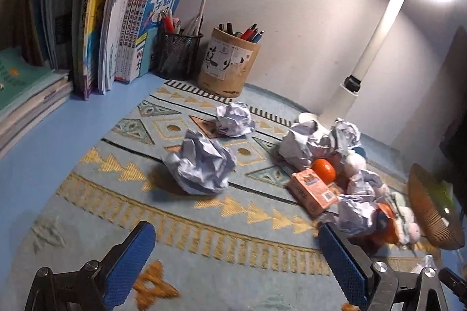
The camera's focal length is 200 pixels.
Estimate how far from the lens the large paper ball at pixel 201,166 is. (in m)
About 0.176 m
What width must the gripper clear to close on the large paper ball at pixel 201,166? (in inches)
About 2.2 in
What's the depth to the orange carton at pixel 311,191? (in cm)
About 22.7 cm
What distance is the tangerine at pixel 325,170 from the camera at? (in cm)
About 25.5 cm
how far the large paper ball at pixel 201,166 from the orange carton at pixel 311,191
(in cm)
About 13.4 cm
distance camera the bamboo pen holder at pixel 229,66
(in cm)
About 33.2 cm
